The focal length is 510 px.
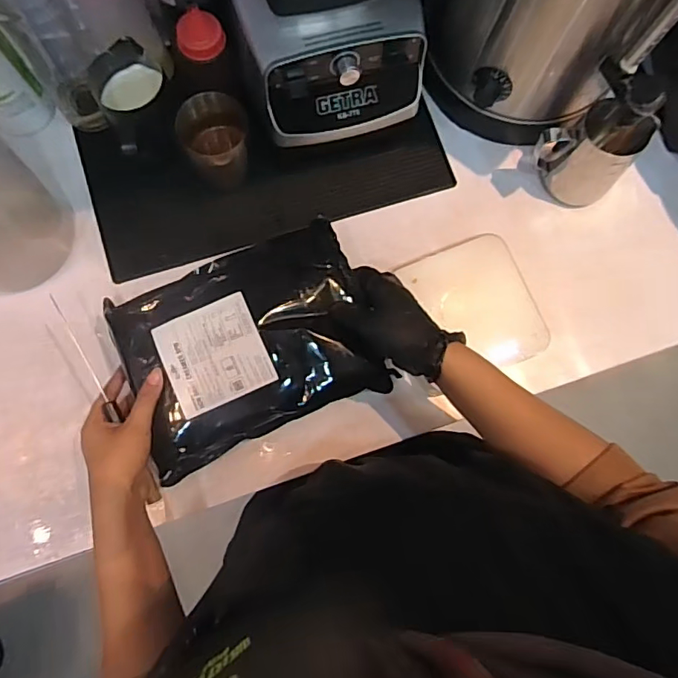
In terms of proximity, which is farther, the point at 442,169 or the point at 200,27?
the point at 442,169

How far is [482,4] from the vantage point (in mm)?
560

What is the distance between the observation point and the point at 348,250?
65.2cm

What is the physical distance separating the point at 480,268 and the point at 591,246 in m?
0.176

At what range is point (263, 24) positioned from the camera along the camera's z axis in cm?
50.5

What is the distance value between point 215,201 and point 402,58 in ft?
0.878

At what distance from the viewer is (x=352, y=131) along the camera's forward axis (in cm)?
59.0

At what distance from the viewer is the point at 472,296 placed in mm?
614

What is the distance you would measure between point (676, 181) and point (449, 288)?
34.9 cm

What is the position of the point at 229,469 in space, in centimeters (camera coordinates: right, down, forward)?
(-12.7, 15.1, 59.6)

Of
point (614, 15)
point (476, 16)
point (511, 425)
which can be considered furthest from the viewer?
point (476, 16)

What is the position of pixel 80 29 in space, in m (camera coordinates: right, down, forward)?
(-0.301, -0.361, 0.598)

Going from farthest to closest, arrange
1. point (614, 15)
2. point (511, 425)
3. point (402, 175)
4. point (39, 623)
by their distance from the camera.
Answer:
1. point (39, 623)
2. point (402, 175)
3. point (614, 15)
4. point (511, 425)

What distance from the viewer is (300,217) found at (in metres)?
0.648

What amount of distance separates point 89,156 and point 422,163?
422mm

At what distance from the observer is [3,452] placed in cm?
59.4

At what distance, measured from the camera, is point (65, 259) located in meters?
0.632

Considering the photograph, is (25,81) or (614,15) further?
(25,81)

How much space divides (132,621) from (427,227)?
52.9 cm

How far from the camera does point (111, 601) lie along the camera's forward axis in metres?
0.442

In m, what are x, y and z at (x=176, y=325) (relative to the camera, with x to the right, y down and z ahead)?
(-0.165, -0.013, 0.523)

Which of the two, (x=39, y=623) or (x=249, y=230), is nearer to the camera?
(x=249, y=230)

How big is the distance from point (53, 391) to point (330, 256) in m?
0.366
